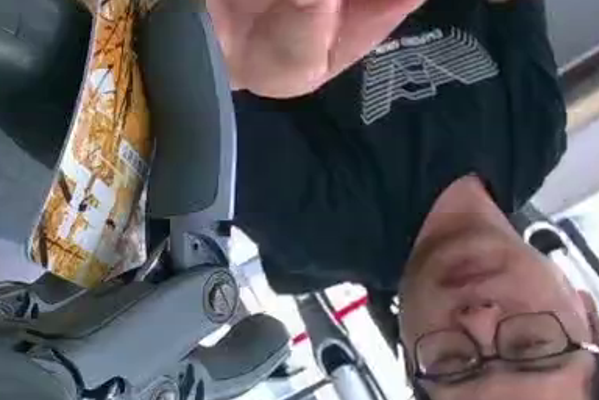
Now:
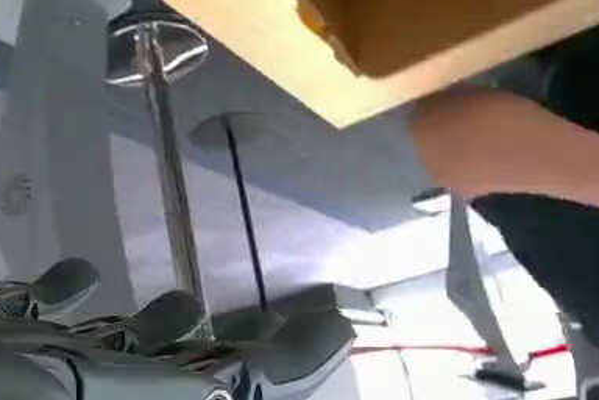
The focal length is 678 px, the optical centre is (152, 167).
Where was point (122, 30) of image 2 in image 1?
out of view
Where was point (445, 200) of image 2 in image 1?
hidden
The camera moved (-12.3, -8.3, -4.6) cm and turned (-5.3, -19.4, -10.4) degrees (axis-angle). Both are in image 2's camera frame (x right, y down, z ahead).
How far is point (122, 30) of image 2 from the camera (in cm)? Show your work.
Match in image 1: out of view, so can't triangulate
Depth by eye ≈ 176.0 cm
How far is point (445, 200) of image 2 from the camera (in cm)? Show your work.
Match in image 1: hidden, so can't triangulate
Depth by eye ≈ 377.4 cm
